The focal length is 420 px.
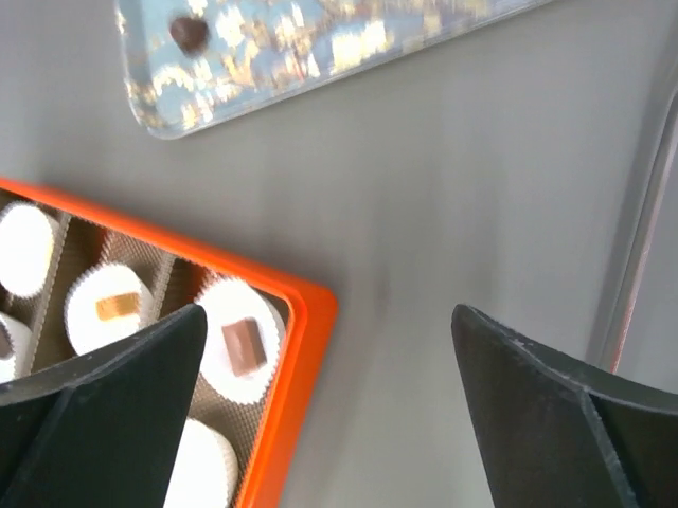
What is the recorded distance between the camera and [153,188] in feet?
1.110

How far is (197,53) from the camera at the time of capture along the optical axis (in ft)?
1.063

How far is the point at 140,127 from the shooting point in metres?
0.346

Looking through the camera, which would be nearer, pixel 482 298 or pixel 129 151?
pixel 482 298

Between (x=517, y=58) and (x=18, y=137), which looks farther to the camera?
(x=18, y=137)

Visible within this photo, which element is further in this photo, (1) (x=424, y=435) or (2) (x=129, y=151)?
(2) (x=129, y=151)

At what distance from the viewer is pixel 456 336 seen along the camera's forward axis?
14.8 centimetres

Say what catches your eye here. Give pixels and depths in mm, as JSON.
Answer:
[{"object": "blue blossom-printed tray", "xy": [318, 58], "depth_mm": 288}]

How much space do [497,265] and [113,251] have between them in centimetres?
29.2

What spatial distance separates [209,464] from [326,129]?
241mm

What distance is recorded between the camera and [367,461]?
0.268m

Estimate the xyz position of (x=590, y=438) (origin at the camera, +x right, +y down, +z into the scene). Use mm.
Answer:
(43, 31, 70)

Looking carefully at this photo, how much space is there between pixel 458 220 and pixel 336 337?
0.359ft

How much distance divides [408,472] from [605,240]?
181 millimetres

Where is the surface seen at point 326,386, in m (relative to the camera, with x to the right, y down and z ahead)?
(-0.008, 0.087, 0.280)

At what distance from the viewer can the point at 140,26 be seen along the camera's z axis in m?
0.345

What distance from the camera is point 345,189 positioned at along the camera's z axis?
28.1cm

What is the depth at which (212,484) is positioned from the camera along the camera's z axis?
27.4 centimetres
